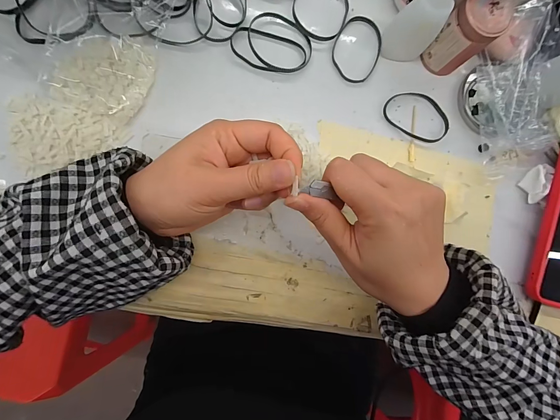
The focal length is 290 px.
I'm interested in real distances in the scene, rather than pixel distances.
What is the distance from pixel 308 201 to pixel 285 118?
13.4 cm

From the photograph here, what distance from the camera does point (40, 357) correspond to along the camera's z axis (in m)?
0.501

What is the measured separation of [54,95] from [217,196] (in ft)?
0.646

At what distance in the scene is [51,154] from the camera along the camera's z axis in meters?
0.248

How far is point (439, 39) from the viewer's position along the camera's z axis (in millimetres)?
275

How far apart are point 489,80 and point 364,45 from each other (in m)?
0.133

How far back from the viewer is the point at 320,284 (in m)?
0.274

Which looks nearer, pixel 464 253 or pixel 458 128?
pixel 464 253

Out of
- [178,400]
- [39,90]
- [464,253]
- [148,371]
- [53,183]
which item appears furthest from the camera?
[148,371]

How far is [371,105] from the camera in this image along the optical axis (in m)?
0.293

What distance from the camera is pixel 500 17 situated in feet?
0.804

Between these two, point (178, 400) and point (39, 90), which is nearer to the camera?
point (39, 90)

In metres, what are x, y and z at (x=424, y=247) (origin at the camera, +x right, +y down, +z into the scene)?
(0.093, 0.024, 0.183)

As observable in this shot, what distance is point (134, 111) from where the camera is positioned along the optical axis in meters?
0.257

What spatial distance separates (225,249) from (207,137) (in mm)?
113

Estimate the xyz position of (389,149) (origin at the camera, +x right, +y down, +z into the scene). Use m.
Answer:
(0.111, -0.061, 0.291)

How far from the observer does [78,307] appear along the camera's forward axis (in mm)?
210

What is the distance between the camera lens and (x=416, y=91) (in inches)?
12.02

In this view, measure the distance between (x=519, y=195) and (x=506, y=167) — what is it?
35 millimetres

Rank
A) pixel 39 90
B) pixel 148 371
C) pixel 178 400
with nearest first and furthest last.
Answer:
pixel 39 90 → pixel 178 400 → pixel 148 371

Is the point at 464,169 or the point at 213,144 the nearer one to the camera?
the point at 213,144

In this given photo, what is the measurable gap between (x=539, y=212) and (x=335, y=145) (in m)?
0.230

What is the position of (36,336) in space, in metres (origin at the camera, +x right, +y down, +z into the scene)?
(-0.422, 0.220, 0.496)
